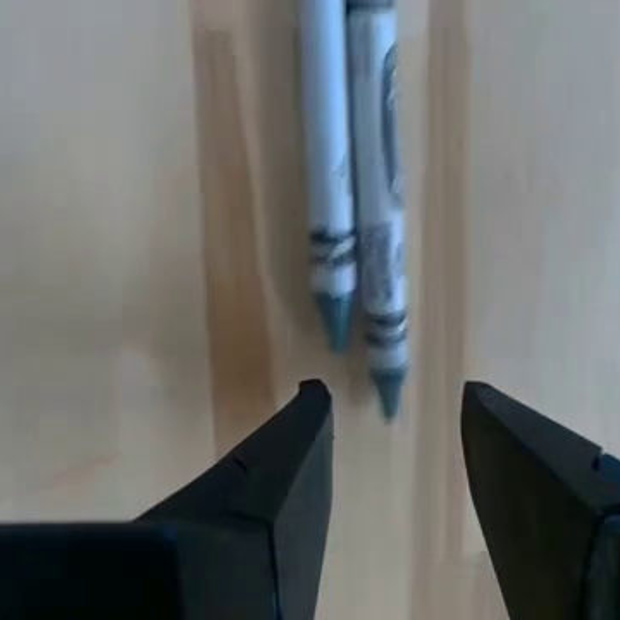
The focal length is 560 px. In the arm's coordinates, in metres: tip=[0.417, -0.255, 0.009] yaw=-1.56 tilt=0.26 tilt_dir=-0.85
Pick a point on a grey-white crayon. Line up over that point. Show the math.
Grey-white crayon: at (386, 286)
Going straight down, the gripper lands at: (395, 392)
Offset right in the image ≈ -0.004 m
Offset up in the image ≈ 0.023 m
Image right, in the arm's axes = (cos(yaw), sin(yaw)) = (cos(-1.56), sin(-1.56)) = (0.011, -1.000)
Image up, in the arm's axes = (-sin(yaw), cos(yaw)) = (1.000, 0.011)
Move = offset right × image right + offset up × image up = -0.004 × (0.011, -1.000) + 0.023 × (1.000, 0.011) = (0.023, 0.004) m
Goal = tip + move = (0.417, -0.255) + (0.023, 0.004) = (0.440, -0.251) m
Distance to move = √(0.023² + 0.004²) = 0.023 m
Lined up to begin with (within 0.02 m)? 0.023 ≥ 0.02, so no
